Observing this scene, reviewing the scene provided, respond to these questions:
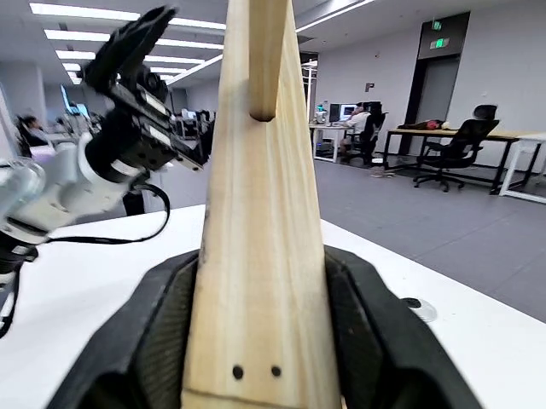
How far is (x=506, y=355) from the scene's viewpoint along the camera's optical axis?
0.321 metres

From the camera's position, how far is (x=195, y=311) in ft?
0.246

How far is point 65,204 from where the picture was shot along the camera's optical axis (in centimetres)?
26.2

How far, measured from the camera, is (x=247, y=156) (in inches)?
3.97

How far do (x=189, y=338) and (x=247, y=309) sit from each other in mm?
18

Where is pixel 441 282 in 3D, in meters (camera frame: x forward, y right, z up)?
(0.464, 0.310, -0.098)

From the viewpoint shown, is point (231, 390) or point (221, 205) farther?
point (221, 205)

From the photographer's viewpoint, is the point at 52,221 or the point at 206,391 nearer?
the point at 206,391

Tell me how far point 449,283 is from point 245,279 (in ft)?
1.677

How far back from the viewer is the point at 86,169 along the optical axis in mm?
247

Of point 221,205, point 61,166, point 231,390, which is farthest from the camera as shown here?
point 61,166

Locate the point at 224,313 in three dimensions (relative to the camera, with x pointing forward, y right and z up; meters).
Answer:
(0.074, -0.012, -0.024)

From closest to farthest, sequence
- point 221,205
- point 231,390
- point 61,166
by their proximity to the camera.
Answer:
point 231,390, point 221,205, point 61,166

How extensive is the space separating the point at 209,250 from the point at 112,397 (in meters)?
0.043

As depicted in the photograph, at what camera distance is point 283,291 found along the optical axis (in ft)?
0.250

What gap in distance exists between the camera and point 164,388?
62 mm

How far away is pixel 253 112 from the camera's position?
10.7 centimetres

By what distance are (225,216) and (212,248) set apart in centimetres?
1.2

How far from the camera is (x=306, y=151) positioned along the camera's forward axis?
4.22 inches

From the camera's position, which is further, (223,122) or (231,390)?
(223,122)

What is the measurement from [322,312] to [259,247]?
2.7cm

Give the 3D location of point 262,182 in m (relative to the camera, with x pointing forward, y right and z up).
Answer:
(0.096, -0.002, 0.017)
